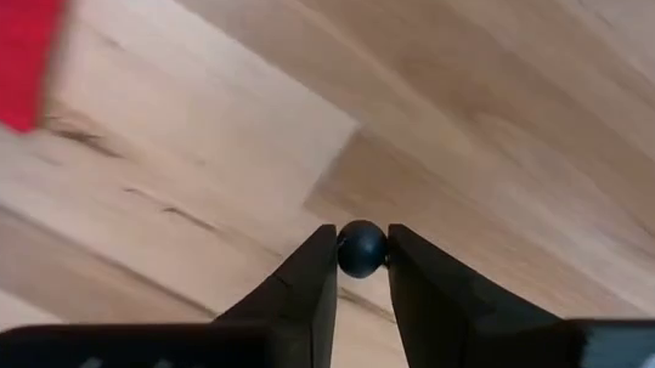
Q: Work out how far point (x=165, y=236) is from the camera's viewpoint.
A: 134 millimetres, roughly.
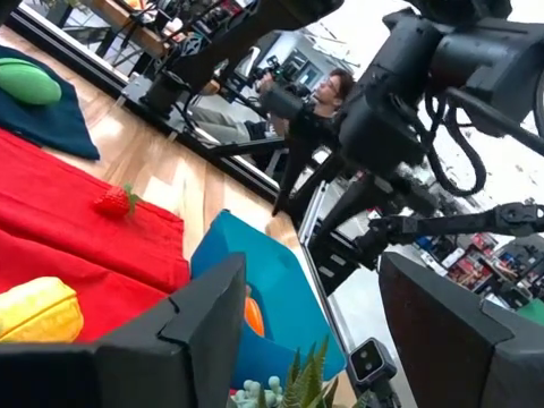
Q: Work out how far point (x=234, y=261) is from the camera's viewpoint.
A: 98 millimetres, roughly.
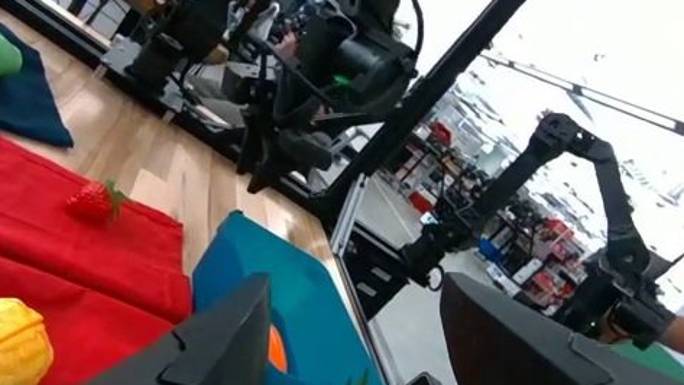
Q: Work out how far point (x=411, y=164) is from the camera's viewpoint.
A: 4473 millimetres, roughly.
